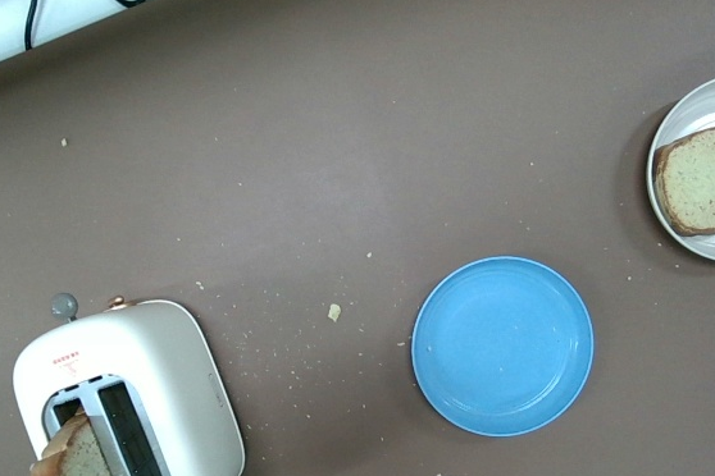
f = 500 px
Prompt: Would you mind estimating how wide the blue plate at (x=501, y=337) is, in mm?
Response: 198 millimeters.

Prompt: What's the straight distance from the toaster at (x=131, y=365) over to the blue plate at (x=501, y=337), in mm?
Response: 389 millimeters.

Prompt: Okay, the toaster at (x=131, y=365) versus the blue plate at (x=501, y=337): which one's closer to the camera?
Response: The toaster.

